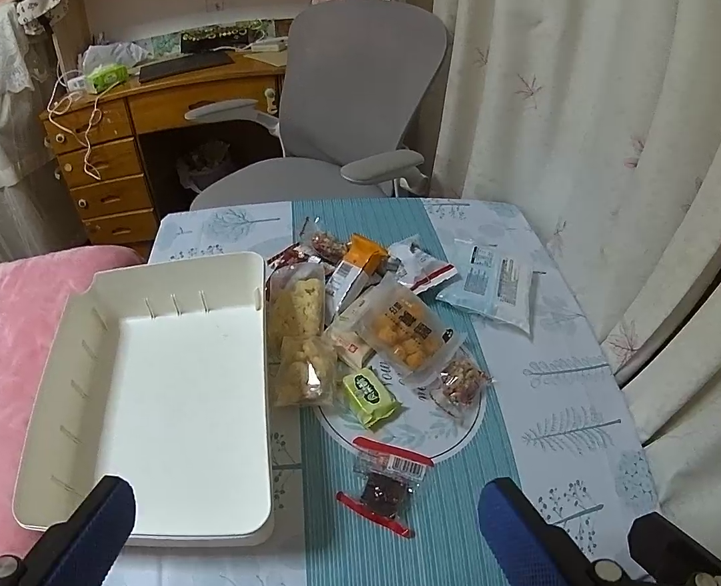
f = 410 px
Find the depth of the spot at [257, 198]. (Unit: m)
1.038m
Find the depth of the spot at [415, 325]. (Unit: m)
0.459m
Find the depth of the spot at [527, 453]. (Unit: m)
0.407m
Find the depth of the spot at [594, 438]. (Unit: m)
0.425m
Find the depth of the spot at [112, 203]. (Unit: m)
1.324m
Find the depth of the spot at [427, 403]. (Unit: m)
0.442m
